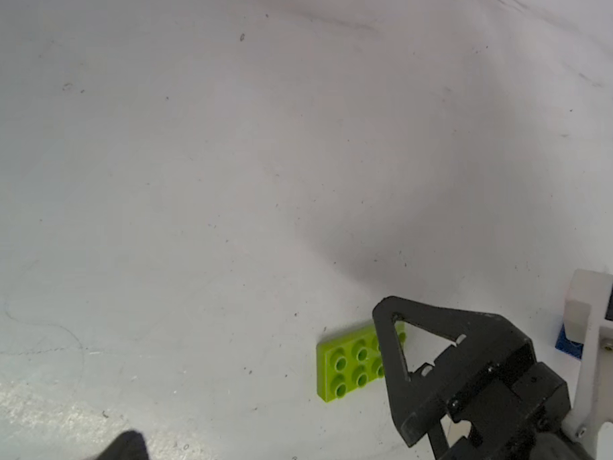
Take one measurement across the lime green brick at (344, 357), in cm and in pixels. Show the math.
True size: about 3.5 cm
Edge pixels: (337, 336), (355, 389)
Size in pixels = sqrt((355 - 337)^2 + (389 - 336)^2) = 56 px
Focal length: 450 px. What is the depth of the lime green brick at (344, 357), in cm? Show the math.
Depth = focal length * true size / size in pixels = 450 * 3.5 / 56 = 28.1 cm
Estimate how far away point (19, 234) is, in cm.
17.1
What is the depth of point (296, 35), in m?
0.23
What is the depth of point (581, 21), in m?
0.40
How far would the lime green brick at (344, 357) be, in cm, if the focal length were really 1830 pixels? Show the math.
Depth = focal length * true size / size in pixels = 1830 * 3.5 / 56 = 114.4 cm
